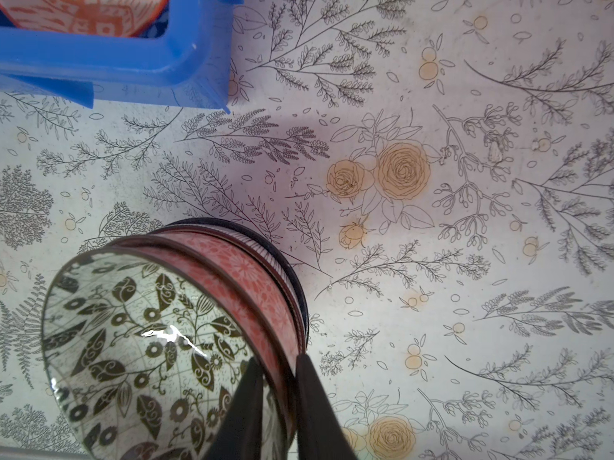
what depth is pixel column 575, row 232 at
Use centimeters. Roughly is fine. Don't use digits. twenty-one centimetres
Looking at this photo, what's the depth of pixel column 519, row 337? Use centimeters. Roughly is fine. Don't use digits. twenty-two centimetres
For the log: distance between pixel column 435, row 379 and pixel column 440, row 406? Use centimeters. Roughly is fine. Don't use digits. two centimetres
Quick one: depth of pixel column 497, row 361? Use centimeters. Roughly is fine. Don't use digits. twenty-two centimetres
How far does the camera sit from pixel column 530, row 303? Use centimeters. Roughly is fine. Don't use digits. twenty-one centimetres
